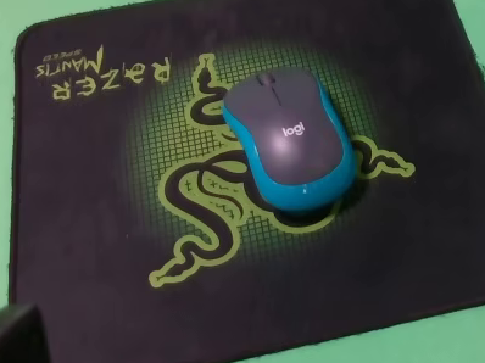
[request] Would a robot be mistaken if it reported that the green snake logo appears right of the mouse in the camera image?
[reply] Yes
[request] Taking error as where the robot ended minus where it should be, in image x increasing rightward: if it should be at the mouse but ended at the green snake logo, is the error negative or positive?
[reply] Negative
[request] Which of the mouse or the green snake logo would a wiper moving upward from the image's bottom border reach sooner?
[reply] The green snake logo
